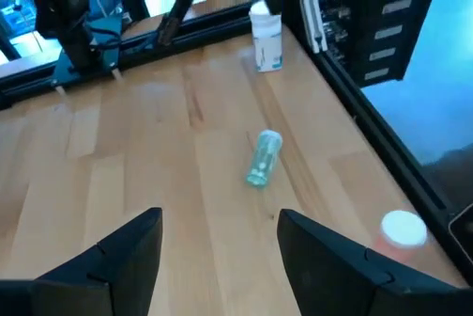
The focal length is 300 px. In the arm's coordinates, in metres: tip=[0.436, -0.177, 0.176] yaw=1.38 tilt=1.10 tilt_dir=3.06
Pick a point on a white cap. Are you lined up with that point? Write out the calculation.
White cap: pixel (403, 225)
Spot straight below the gripper: below the picture
Error right in the picture ≈ 0.113 m
Error up in the picture ≈ 0.052 m
Picture right, in the arm's axes = (cos(yaw), sin(yaw)) = (cos(1.38), sin(1.38)) = (0.190, 0.982)
Picture up, in the arm's axes = (-sin(yaw), cos(yaw)) = (-0.982, 0.190)
Move = error right × picture right + error up × picture up = 0.113 × (0.190, 0.982) + 0.052 × (-0.982, 0.190) = (-0.030, 0.121) m
Goal = tip + move = (0.436, -0.177) + (-0.030, 0.121) = (0.406, -0.056) m
Length of the move = √((-0.030)² + 0.121²) = 0.125 m
Lined up (within 0.02 m)? 0.125 ≥ 0.02, so no
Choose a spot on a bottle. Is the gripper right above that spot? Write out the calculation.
Bottle: pixel (269, 144)
Spot straight below the gripper: below the picture
Error right in the picture ≈ 0.042 m
Error up in the picture ≈ 0.185 m
Picture right, in the arm's axes = (cos(yaw), sin(yaw)) = (cos(1.38), sin(1.38)) = (0.190, 0.982)
Picture up, in the arm's axes = (-sin(yaw), cos(yaw)) = (-0.982, 0.190)
Move = error right × picture right + error up × picture up = 0.042 × (0.190, 0.982) + 0.185 × (-0.982, 0.190) = (-0.174, 0.076) m
Goal = tip + move = (0.436, -0.177) + (-0.174, 0.076) = (0.262, -0.101) m
Length of the move = √((-0.174)² + 0.076²) = 0.190 m
Lined up (within 0.02 m)? 0.190 ≥ 0.02, so no
